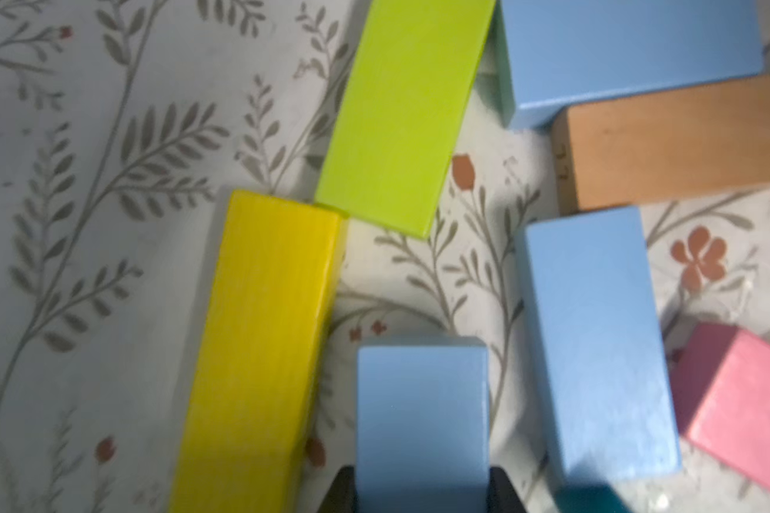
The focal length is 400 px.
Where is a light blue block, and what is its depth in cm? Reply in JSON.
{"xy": [421, 399], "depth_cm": 7.7}
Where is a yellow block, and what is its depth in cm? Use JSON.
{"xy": [258, 375], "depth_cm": 9.9}
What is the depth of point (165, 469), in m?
0.113
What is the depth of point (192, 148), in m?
0.115
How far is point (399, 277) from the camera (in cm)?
11.2
